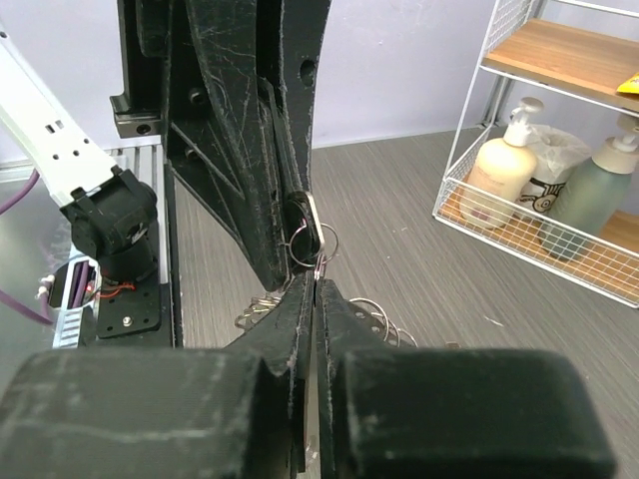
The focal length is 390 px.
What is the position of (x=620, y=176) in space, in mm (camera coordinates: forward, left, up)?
(458, -355, 75)

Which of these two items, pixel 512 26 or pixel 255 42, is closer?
pixel 255 42

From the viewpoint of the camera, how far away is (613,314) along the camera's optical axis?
1.631 ft

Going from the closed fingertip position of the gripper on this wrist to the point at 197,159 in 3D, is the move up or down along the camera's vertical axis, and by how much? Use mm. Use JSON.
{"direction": "up", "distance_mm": 53}

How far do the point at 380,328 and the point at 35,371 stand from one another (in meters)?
0.452

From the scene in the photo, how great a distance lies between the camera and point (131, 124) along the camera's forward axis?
0.163m

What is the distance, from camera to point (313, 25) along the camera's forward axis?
136 millimetres

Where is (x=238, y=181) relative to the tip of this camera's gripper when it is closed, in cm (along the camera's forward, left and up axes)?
(0.0, 2.9, 4.0)

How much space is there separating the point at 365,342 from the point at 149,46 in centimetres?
12.3

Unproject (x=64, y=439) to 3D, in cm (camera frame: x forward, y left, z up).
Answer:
(3.0, 2.0, -1.5)

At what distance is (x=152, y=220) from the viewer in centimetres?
44.7

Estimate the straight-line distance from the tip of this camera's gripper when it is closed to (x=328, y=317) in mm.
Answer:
49

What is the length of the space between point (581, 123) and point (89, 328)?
83.8 cm

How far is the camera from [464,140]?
30.85 inches

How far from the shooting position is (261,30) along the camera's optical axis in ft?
0.433

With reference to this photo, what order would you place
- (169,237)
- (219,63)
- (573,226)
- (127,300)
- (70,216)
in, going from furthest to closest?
(169,237) → (573,226) → (127,300) → (70,216) → (219,63)

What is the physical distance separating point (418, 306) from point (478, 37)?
1.886 feet

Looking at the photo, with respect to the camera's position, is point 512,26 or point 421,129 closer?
point 512,26

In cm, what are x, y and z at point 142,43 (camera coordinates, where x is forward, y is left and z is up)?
(13.2, 6.1, 6.7)

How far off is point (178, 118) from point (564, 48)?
1.625ft

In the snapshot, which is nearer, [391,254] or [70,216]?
[70,216]

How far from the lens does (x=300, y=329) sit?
95 mm

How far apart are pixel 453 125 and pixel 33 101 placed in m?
0.790

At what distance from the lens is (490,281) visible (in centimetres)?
52.9

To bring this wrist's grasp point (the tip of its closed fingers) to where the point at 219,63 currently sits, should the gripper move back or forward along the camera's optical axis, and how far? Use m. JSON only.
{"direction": "back", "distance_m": 0.028}

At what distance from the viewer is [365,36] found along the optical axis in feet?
2.274

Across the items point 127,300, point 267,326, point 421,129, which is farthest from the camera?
point 421,129
